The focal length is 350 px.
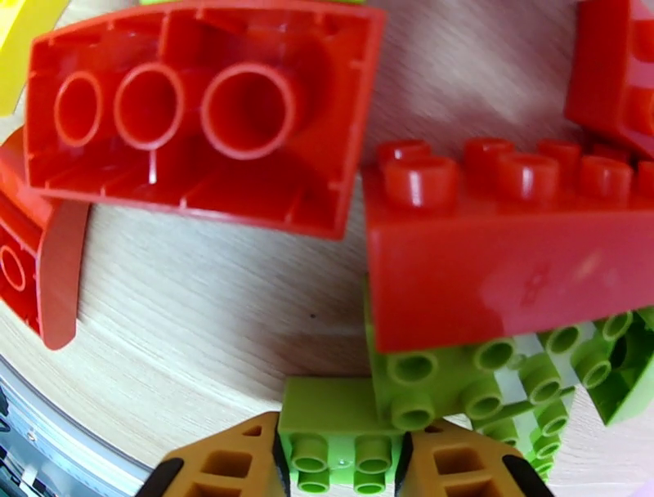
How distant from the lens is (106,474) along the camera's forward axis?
16.6cm

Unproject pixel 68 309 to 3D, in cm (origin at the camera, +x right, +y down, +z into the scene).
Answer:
(-7.8, 1.5, 7.5)

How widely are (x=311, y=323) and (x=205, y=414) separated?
60mm

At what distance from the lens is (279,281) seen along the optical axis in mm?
78

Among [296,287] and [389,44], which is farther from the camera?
[296,287]

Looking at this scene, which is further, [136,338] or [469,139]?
[136,338]

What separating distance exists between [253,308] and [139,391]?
0.223 feet

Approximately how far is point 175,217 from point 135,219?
0.012 metres

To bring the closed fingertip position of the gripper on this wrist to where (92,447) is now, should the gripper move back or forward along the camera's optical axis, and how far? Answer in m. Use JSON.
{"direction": "forward", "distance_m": 0.057}

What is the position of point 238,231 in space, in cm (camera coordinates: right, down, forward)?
(-2.1, -0.5, 7.2)

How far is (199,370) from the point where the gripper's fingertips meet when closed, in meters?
0.046

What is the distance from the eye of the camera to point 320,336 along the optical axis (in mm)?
85

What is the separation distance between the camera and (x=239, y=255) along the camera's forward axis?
7.5cm

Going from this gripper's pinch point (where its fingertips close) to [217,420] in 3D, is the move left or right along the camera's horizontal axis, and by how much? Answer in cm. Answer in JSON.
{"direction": "left", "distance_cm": 4.5}

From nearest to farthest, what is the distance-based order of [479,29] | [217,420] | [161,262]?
[479,29] < [161,262] < [217,420]

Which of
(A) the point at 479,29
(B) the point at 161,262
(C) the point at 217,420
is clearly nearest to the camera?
(A) the point at 479,29

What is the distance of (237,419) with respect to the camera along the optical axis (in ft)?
0.342

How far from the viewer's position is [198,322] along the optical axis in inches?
3.34

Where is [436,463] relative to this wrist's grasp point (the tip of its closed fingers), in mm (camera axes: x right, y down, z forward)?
(21, 0, -22)

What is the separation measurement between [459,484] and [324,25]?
82mm

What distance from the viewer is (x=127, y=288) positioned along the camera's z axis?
8.1cm

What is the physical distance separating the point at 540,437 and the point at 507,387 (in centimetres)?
3.7

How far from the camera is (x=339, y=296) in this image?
0.258ft

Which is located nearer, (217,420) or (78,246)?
(78,246)

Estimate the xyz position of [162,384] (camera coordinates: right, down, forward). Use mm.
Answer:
(-59, 43, 99)

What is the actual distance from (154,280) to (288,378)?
1.75 inches

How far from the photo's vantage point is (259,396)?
0.318 ft
